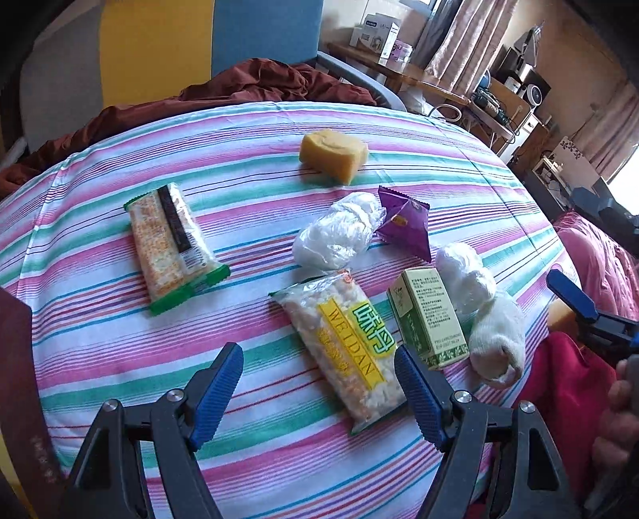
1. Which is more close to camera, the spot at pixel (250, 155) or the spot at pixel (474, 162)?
spot at pixel (250, 155)
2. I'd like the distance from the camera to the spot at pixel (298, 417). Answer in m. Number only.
0.128
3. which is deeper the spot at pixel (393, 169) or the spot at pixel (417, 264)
spot at pixel (393, 169)
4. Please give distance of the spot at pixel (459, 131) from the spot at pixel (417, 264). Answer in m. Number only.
0.494
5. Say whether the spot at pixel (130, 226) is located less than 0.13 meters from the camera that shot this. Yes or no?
No
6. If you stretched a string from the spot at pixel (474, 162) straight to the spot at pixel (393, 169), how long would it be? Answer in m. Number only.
0.255
